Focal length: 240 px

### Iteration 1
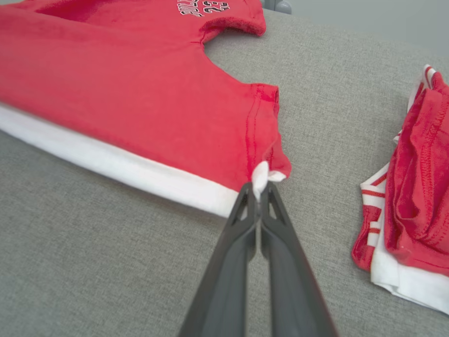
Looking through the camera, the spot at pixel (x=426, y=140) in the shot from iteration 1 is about 15.9cm away.

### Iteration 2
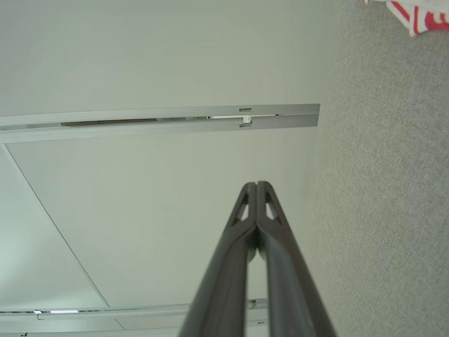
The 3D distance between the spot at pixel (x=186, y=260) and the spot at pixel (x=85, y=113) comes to 70.7cm.
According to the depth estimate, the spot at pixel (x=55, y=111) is 75.2cm from the camera.
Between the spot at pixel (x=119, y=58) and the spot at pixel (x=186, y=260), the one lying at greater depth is the spot at pixel (x=186, y=260).
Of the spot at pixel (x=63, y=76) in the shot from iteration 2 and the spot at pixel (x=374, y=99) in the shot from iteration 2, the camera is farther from the spot at pixel (x=63, y=76) in the shot from iteration 2.
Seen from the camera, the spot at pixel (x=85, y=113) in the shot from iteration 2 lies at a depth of 73.9cm.
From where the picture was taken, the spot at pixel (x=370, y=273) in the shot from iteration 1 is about 15.4cm away.
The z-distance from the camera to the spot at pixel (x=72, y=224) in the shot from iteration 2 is 97.4cm.
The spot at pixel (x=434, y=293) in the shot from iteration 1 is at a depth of 13.5cm.
